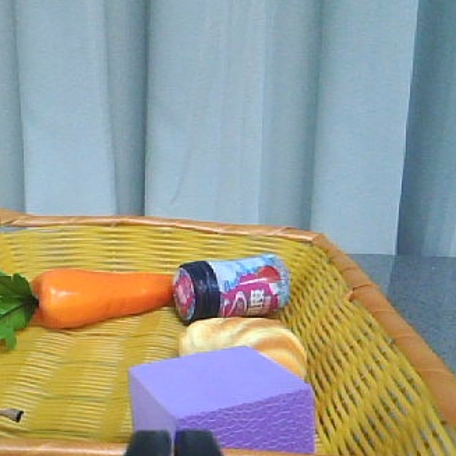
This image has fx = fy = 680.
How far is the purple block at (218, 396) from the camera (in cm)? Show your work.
Real size ≈ 7.5 cm
Edge pixels: (131, 392), (312, 402)
Size in the image = √((312 − 131)² + (402 − 392)²) = 181 px
Depth = focal length × real size / size in the image = 680 × 7.5 / 181 = 28.2 cm
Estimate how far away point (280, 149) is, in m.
0.725
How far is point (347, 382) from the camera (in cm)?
37.0
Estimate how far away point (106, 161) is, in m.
0.707
